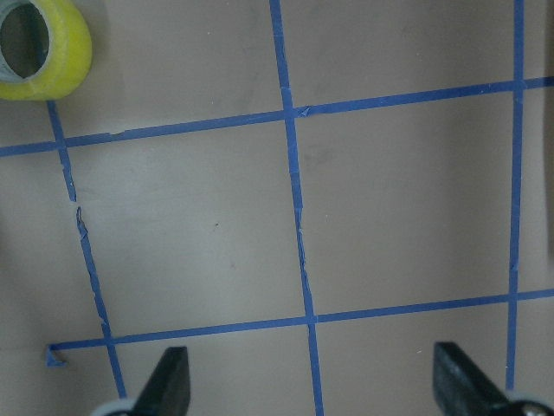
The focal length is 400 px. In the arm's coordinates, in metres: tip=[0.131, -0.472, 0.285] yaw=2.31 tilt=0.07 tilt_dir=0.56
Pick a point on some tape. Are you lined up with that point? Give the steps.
Tape: pixel (64, 69)
Going straight down, the gripper lands at: (293, 212)
Offset right in the image ~ -0.209 m
Offset up in the image ~ 0.150 m
Image right, in the arm's axes = (cos(yaw), sin(yaw)) = (cos(2.31), sin(2.31)) = (-0.674, 0.739)
Image up, in the arm's axes = (-sin(yaw), cos(yaw)) = (-0.739, -0.674)
Move = offset right * image right + offset up * image up = -0.209 * (-0.674, 0.739) + 0.150 * (-0.739, -0.674) = (0.030, -0.256) m
Goal = tip + move = (0.131, -0.472) + (0.030, -0.256) = (0.161, -0.728) m
Length of the move = sqrt(0.030**2 + (-0.256)**2) = 0.258 m
Lined up (within 0.02 m)? 0.258 >= 0.02, so no
